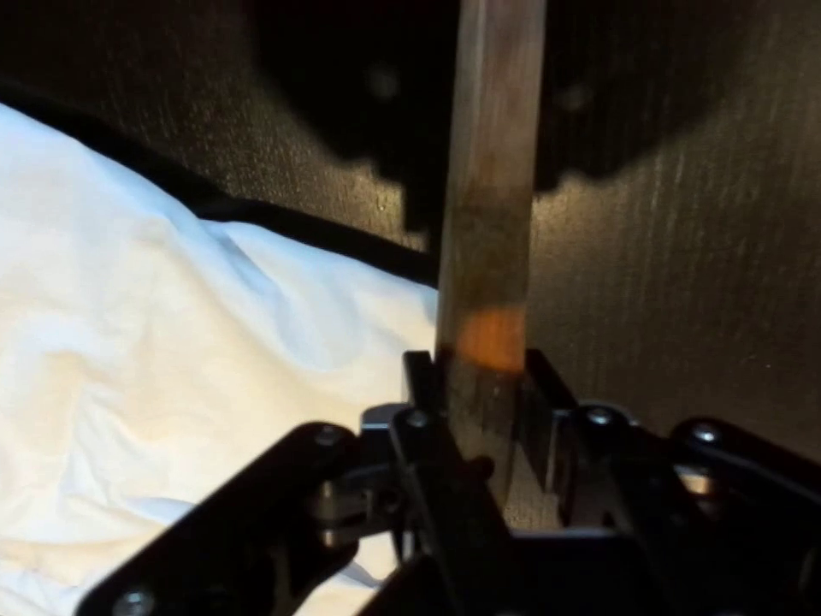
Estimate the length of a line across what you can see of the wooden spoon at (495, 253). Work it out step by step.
Actual size ≈ 2.1 cm
Endpoints: (441, 250), (528, 256)
Size in pixels = √((528 - 441)² + (256 - 250)²) = 87 px
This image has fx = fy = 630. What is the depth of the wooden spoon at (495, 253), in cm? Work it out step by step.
Depth = focal length × actual size / size in pixels = 630 × 2.1 / 87 = 15.2 cm
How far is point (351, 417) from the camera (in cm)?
24.2
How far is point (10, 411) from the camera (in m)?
0.243
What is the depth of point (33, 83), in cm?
20.4
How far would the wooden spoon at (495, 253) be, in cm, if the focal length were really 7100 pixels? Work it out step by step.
Depth = focal length × actual size / size in pixels = 7100 × 2.1 / 87 = 171.4 cm
